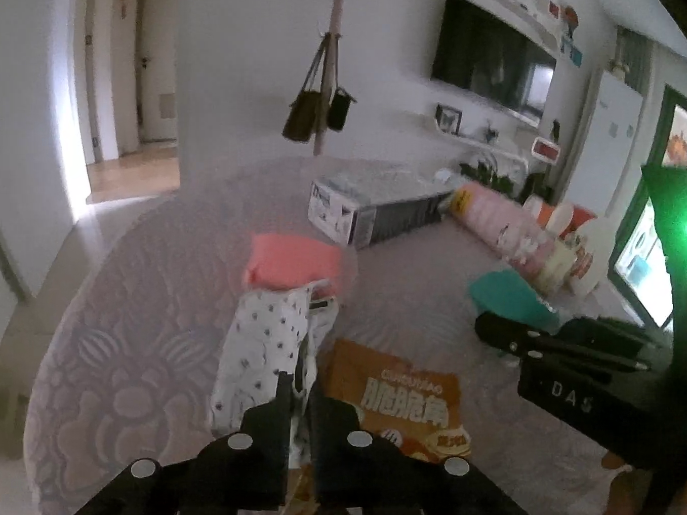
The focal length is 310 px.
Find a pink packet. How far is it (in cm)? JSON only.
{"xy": [294, 262], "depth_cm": 18.1}
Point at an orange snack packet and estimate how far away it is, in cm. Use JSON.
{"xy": [403, 403], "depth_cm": 14.2}
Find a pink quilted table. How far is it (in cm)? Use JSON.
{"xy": [124, 353], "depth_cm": 14.8}
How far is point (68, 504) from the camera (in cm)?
8.6
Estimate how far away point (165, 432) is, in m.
0.122
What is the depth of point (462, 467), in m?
0.062
